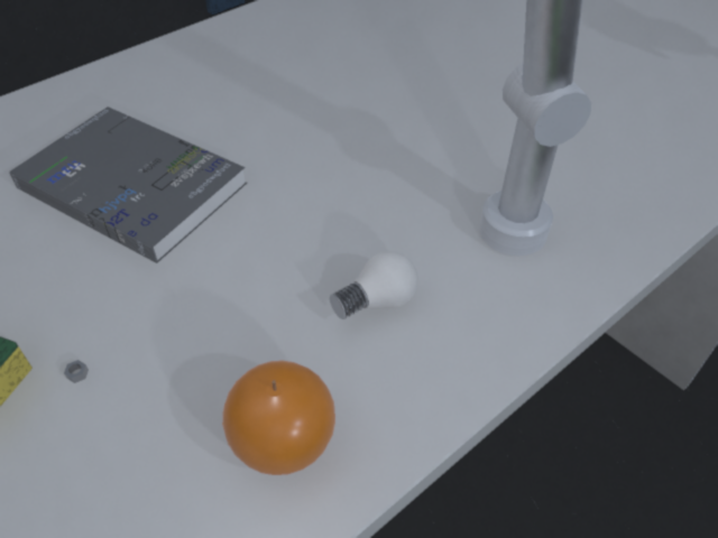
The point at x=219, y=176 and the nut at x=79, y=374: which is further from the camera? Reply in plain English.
For the point at x=219, y=176 versus the nut at x=79, y=374, the deeper object is the point at x=219, y=176.
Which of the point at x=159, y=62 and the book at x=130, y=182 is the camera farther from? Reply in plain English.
As for the point at x=159, y=62 and the book at x=130, y=182, the farther away is the point at x=159, y=62.
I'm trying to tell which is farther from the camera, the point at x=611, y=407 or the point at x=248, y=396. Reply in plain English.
Of the point at x=611, y=407 and the point at x=248, y=396, the more remote from the camera is the point at x=611, y=407.
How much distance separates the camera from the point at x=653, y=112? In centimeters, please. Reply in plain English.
The picture puts the point at x=653, y=112 at a depth of 82.9 cm.
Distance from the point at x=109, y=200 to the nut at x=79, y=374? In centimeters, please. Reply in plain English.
The distance separating the nut at x=79, y=374 and the point at x=109, y=200 is roughly 20.2 cm.
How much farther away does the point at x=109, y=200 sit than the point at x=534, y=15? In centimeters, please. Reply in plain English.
The front-to-back separation from the point at x=534, y=15 back to the point at x=109, y=200 is 19.2 cm.
